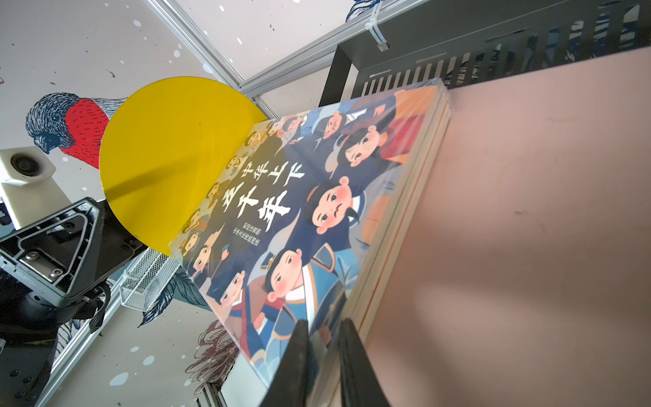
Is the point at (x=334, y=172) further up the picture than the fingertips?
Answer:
Yes
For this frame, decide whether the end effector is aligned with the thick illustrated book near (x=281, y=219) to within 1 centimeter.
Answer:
No
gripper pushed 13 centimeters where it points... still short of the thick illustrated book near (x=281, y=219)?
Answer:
No
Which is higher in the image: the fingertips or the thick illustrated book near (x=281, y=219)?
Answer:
The thick illustrated book near (x=281, y=219)
